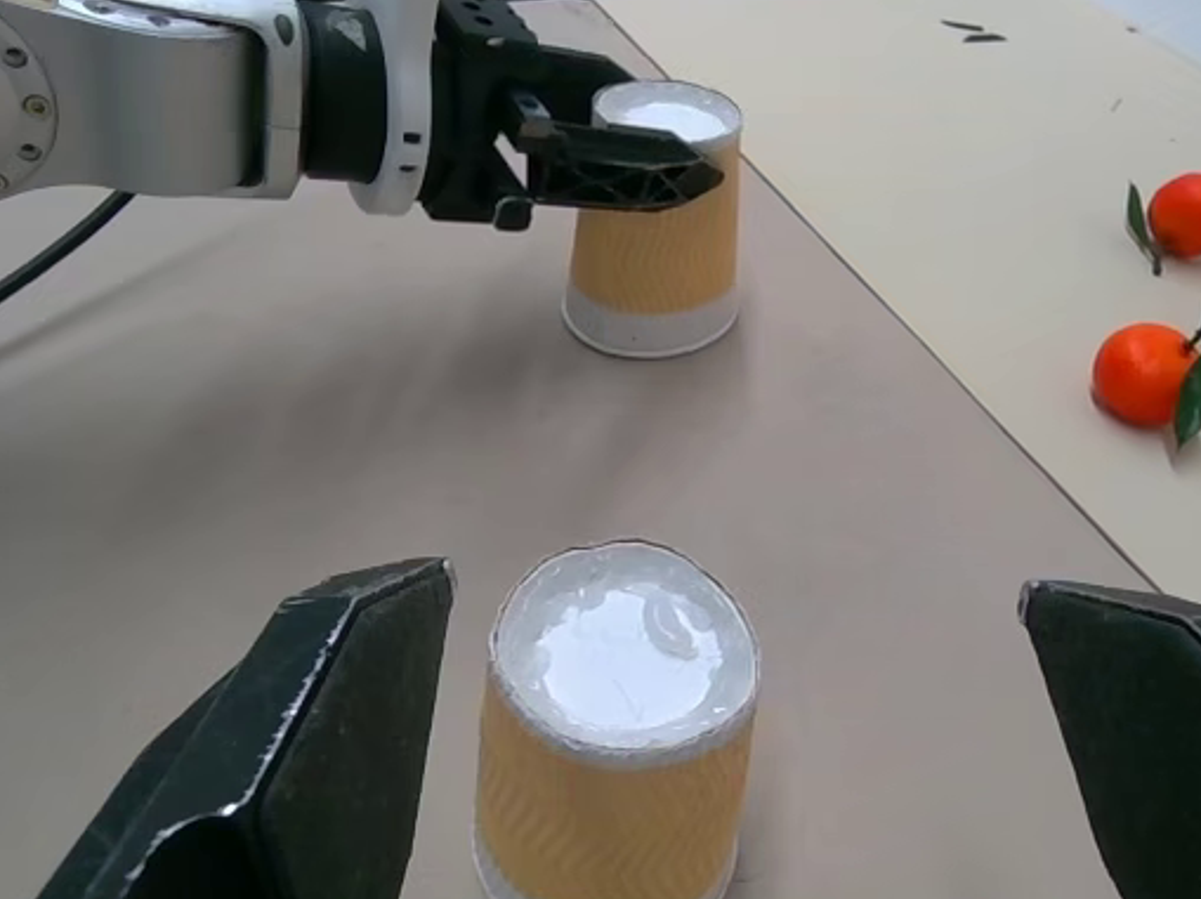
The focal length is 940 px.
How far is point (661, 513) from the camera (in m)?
0.322
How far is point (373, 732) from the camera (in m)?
0.076
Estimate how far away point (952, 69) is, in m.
0.638
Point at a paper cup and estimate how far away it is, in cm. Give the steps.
Pixel: (650, 274)
Endpoints: (578, 218), (736, 220)
Apparent size = √((736 - 578)² + (220 - 218)²) = 158 px
Real size ≈ 6.1 cm
Distance = focal length · real size / apparent size = 940 · 6.1 / 158 = 36.3 cm
